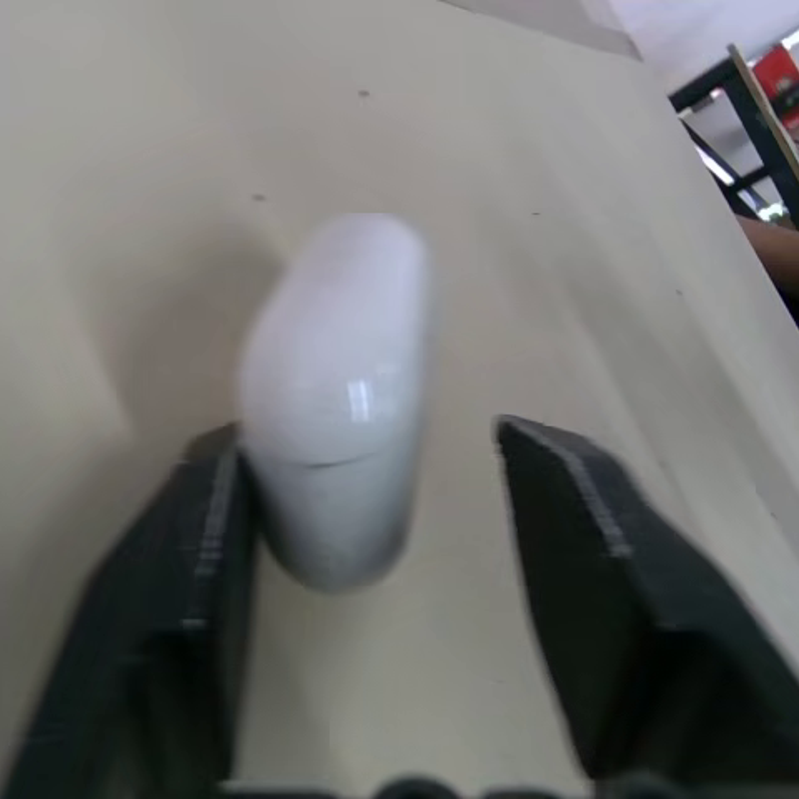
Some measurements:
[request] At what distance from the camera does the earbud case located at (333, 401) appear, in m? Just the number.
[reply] 0.077
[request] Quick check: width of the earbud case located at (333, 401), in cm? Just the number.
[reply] 2.4
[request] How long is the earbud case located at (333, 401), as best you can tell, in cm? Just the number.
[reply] 5.7
